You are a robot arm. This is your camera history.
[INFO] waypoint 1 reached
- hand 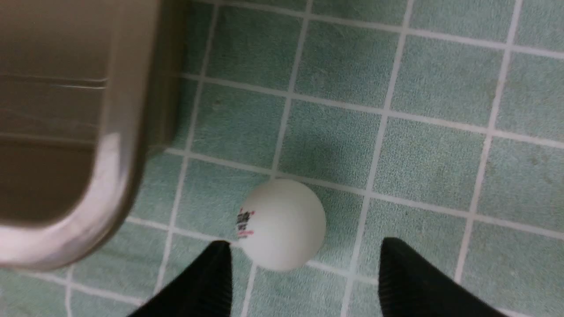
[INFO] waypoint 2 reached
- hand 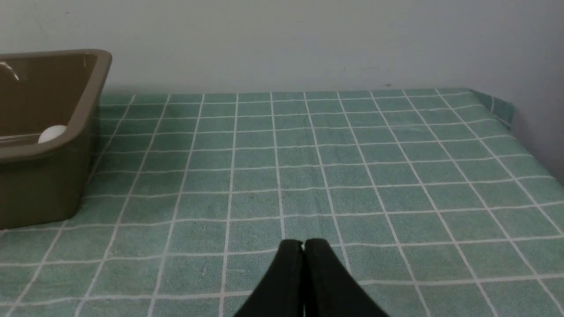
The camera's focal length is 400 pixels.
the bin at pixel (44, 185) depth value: 329 mm
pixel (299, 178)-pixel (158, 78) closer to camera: Pixel (299, 178)
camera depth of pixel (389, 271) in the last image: 310 mm
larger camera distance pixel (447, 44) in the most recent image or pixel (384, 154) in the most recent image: Pixel (447, 44) in the most recent image
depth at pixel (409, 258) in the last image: 321 mm
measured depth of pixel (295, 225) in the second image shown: 353 mm
